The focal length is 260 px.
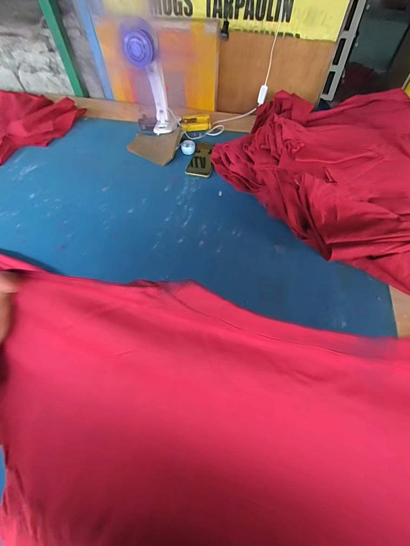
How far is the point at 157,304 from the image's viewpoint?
20.7 cm

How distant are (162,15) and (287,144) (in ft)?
2.15

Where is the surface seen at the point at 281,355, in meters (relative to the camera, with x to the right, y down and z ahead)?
(0.061, 0.065, 0.205)

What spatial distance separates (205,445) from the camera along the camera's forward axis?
0.24 meters

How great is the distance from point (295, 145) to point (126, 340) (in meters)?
0.65

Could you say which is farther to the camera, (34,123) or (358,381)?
(34,123)

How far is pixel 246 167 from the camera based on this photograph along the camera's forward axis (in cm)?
72.6

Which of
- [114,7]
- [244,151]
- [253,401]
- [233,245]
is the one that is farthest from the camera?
[114,7]

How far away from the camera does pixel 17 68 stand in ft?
3.72

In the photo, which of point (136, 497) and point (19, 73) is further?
point (19, 73)

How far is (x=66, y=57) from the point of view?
101.0cm

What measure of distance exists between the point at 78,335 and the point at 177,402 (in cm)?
10.8

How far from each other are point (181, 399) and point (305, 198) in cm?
55.2

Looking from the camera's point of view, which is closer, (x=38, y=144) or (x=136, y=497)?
(x=136, y=497)

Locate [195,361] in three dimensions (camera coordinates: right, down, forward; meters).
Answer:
(-0.008, 0.073, 0.217)

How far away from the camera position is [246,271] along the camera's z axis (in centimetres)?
63.3

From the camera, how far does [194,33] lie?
86.4cm

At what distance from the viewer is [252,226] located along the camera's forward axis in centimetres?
68.7

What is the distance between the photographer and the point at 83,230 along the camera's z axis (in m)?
0.70

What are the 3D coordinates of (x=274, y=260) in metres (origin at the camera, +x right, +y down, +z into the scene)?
(0.169, -0.030, 0.638)

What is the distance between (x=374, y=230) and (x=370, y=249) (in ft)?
0.15

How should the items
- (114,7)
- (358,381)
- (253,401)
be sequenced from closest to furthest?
1. (358,381)
2. (253,401)
3. (114,7)

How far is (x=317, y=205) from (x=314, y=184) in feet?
0.16
